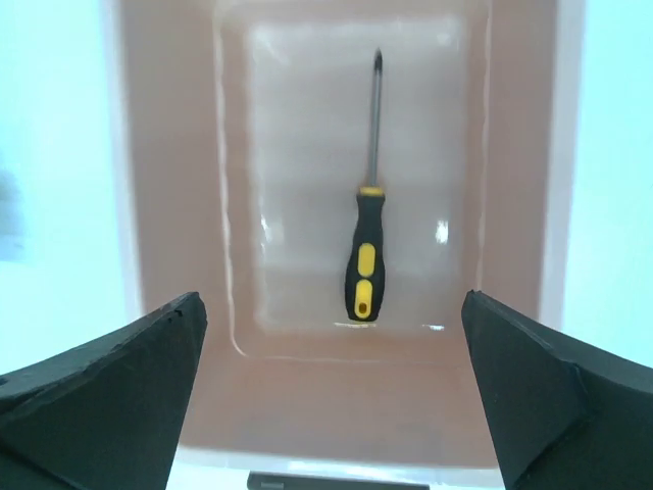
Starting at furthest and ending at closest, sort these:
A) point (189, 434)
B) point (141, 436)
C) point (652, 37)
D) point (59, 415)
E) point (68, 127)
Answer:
point (68, 127)
point (652, 37)
point (189, 434)
point (141, 436)
point (59, 415)

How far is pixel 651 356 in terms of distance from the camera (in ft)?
1.061

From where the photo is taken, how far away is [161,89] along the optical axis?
0.248 metres

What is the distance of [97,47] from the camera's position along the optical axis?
36.5 cm

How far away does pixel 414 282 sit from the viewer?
341 millimetres

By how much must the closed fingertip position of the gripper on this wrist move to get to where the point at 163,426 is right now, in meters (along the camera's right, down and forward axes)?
(-0.046, 0.028, -0.033)

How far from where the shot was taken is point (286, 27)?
0.325 metres

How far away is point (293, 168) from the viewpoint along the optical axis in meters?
0.342

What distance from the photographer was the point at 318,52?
0.326m

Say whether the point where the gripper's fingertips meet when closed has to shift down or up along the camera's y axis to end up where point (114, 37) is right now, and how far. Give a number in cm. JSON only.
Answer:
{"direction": "up", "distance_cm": 11.6}

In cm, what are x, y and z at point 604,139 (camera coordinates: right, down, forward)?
(19.9, -7.5, 30.8)

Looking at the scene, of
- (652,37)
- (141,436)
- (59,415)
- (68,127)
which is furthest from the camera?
(68,127)

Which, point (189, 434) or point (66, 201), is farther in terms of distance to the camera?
point (66, 201)

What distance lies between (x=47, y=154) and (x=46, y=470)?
38.0cm

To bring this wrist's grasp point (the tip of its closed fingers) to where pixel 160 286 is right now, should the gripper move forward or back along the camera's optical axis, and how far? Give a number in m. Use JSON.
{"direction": "forward", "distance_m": 0.096}

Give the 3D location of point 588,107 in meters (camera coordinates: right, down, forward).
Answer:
(0.186, -0.097, 0.306)

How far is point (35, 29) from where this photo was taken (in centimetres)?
37.0

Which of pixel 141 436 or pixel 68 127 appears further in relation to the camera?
pixel 68 127

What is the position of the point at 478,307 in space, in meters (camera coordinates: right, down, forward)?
(0.047, 0.020, 0.136)

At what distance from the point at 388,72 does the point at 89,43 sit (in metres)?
0.246

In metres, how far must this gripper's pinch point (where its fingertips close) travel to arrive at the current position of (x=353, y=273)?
0.170

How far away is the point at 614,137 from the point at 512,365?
275 mm

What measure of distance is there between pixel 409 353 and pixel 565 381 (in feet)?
0.829

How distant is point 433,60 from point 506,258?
0.500ft

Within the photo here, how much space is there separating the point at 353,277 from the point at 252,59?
0.179 m

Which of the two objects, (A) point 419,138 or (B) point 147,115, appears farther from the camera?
(A) point 419,138

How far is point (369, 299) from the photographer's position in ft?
1.047
